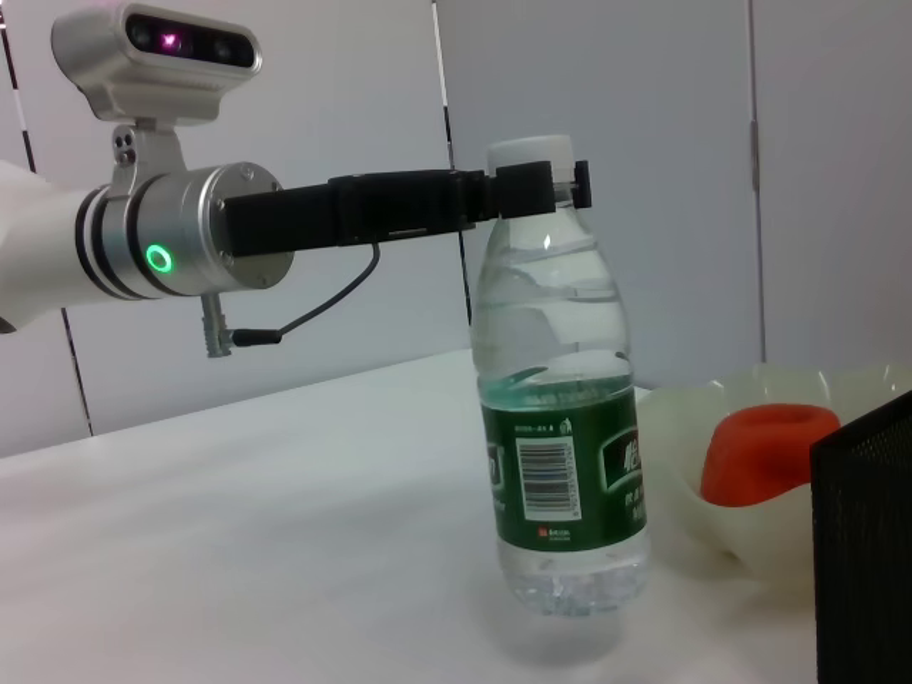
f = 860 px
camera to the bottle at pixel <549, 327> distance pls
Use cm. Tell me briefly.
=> Relative to the camera, the bottle at pixel <549, 327> sits at a depth of 31.6 cm.
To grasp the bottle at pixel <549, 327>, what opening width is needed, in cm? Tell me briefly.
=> A gripper closing on the bottle at pixel <549, 327> needs an opening of about 5.7 cm.
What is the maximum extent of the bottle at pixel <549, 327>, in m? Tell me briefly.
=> The true length of the bottle at pixel <549, 327>, not its pixel size, is 0.179 m.
